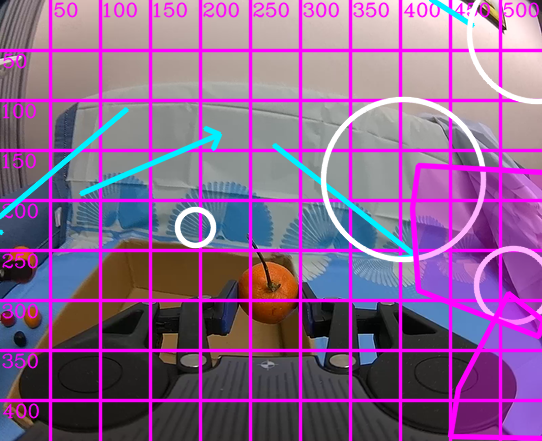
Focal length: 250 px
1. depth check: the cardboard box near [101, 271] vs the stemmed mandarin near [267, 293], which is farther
the cardboard box
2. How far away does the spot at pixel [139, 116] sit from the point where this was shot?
22.4 inches
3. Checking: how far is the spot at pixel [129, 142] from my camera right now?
22.8 inches
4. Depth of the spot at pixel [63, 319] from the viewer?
8.2 inches
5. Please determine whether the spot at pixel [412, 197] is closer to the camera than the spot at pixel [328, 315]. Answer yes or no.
no
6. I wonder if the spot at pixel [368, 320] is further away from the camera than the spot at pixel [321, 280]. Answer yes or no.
no
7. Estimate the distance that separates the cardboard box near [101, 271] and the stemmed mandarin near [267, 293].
12.0 inches
